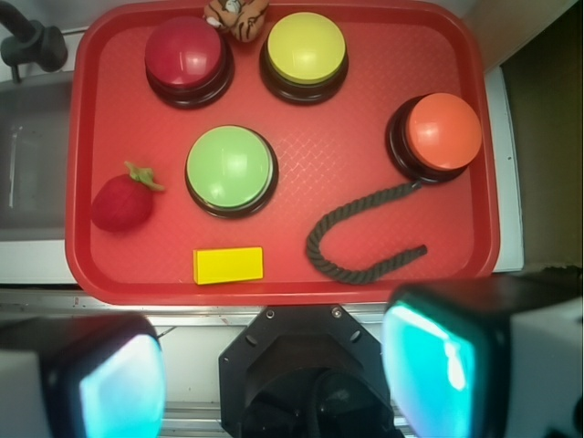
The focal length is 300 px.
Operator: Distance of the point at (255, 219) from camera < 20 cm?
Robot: No.
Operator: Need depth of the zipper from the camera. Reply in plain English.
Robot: This photo doesn't show any zipper.
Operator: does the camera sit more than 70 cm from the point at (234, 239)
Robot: No.
